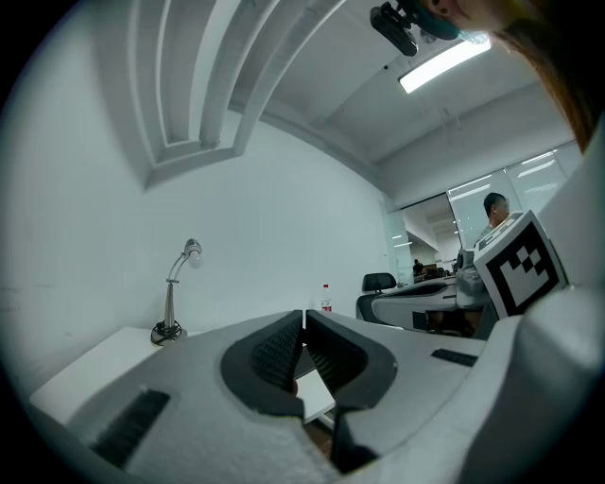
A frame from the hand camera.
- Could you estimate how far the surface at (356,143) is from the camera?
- Approximately 2.40 m.
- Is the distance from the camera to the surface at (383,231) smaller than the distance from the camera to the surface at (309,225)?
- No
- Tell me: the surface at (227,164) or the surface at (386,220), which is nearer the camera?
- Should be the surface at (227,164).
